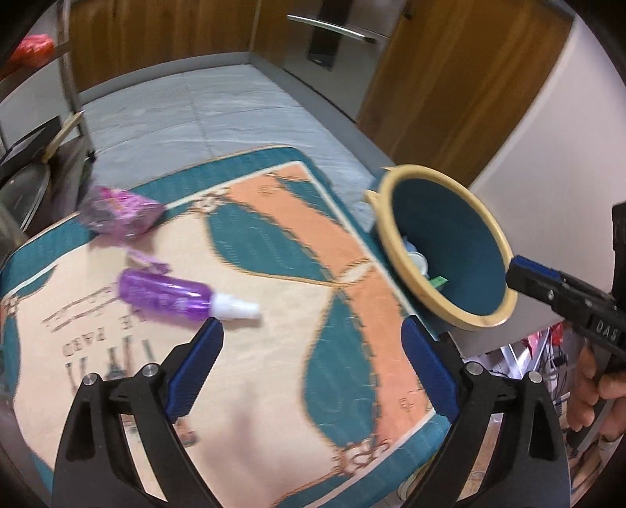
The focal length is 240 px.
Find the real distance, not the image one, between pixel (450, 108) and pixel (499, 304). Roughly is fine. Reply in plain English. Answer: From pixel (450, 108) to pixel (499, 304) it is 43 centimeters.
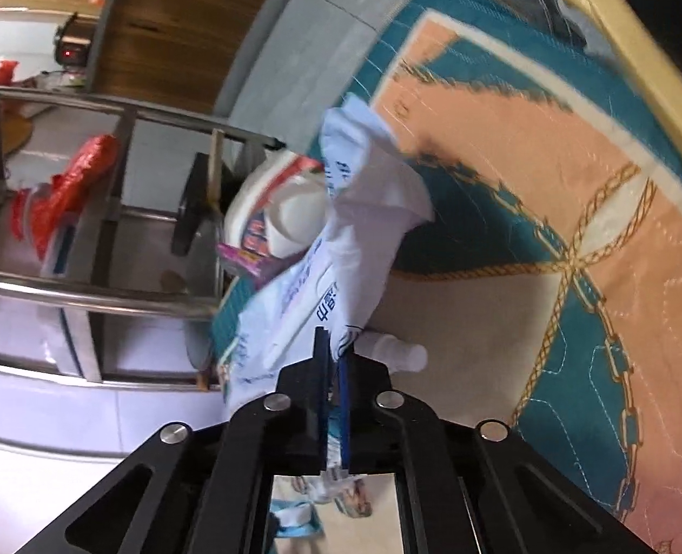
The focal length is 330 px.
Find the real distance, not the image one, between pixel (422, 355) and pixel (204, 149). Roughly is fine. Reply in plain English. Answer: From pixel (422, 355) to pixel (204, 149) it is 140 centimeters.
